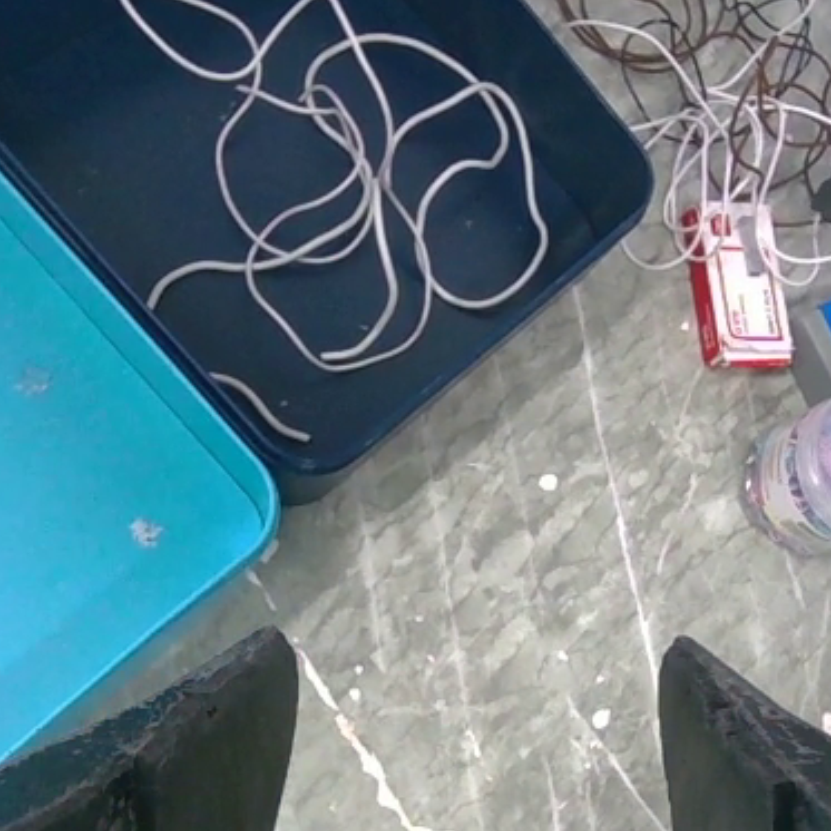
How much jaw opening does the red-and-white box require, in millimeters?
About 38 mm.
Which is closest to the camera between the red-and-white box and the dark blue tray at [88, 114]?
The dark blue tray.
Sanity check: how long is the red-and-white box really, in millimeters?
About 73 mm.
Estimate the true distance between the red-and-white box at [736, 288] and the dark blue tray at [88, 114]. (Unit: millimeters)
About 262 mm.
